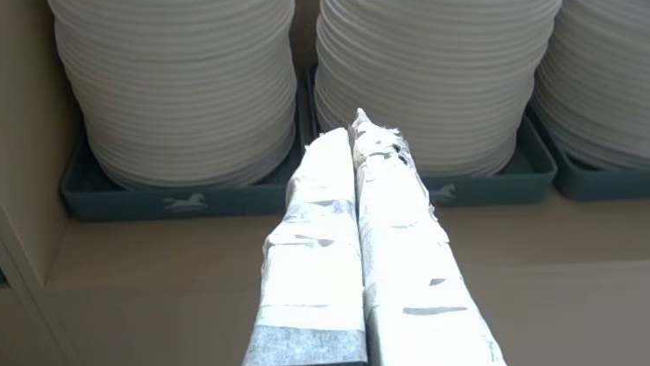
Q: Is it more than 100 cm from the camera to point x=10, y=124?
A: No.
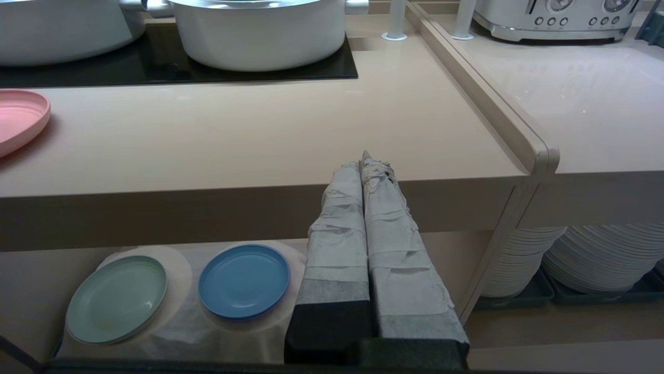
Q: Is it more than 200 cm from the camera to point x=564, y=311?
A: No.
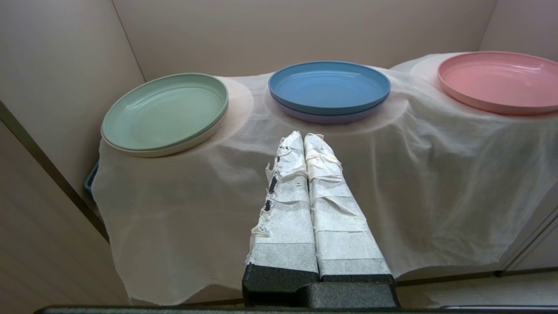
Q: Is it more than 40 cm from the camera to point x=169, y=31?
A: Yes.
